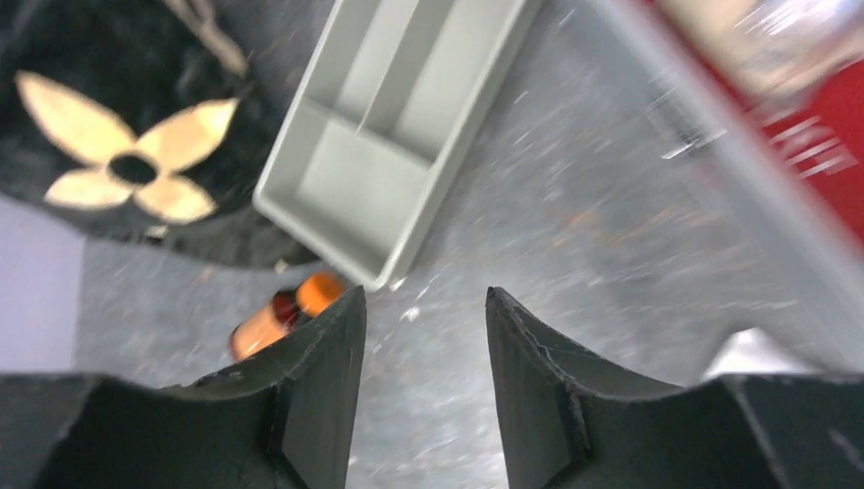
[INFO] fingertips to the orange cap near (319, 290) along approach axis (centimetres): 10
[INFO] L/R offset to the orange cap near (319, 290) (centimetres; use signs: + is right): -8
